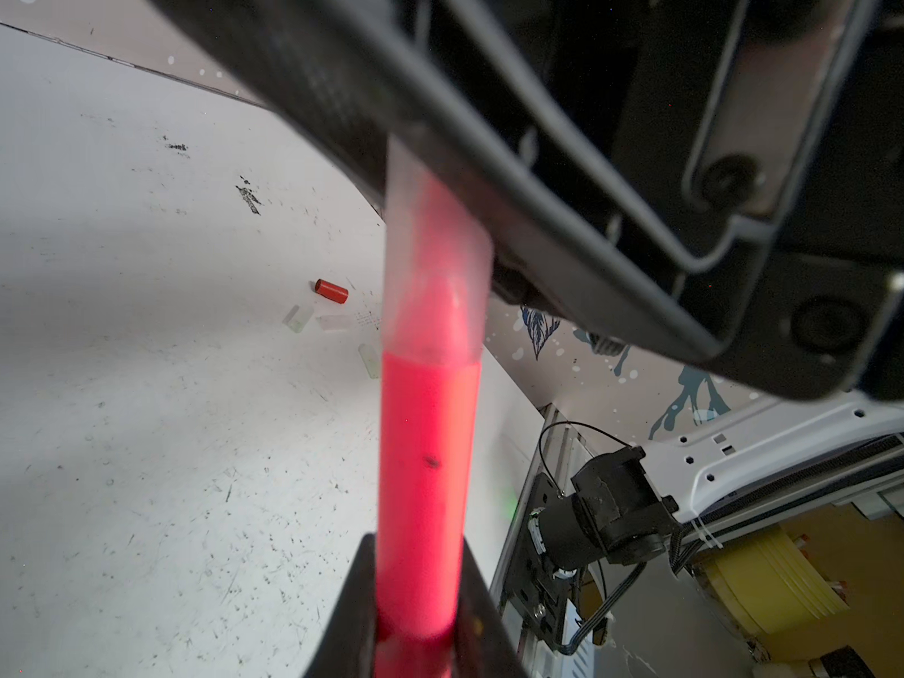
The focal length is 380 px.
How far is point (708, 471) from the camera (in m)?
0.330
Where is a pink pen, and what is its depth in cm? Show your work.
Location: (425, 469)
Edges: (381, 410), (476, 413)
Size in the image = sqrt((476 - 381)**2 + (413 - 410)**2) = 95 px
Actual size ~ 1.5 cm
Distance = focal length * actual size / size in the image = 380 * 1.5 / 95 = 6.0 cm
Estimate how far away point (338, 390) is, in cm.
38.4
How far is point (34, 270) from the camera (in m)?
0.264
